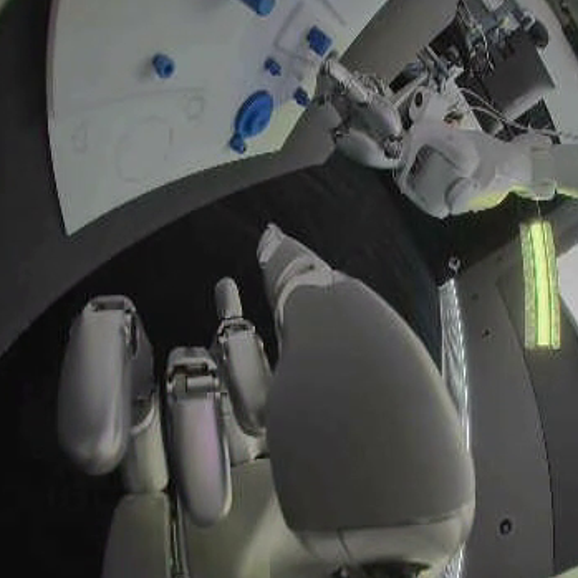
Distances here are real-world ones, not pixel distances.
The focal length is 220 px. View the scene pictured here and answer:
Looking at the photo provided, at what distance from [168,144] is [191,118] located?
3.3 cm

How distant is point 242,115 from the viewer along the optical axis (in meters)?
0.254

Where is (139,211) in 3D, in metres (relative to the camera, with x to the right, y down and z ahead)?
(-0.193, -0.087, 0.253)

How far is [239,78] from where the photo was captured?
209 mm

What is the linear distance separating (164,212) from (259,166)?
228 millimetres

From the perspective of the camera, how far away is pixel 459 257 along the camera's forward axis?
2596 millimetres

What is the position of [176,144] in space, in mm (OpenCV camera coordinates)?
(-121, -129, 213)

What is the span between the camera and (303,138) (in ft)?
1.693

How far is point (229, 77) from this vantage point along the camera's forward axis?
196 mm

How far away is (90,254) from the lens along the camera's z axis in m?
0.207

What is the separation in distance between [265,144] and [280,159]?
5.42 inches

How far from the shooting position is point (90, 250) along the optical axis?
20.4cm

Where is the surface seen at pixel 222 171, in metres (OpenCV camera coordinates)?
(-0.111, -0.162, 0.359)

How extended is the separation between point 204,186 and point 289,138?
217mm

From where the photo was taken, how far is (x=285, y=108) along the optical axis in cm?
32.9

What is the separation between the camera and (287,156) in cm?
52.8

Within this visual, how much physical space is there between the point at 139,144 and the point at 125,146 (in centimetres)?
1.7
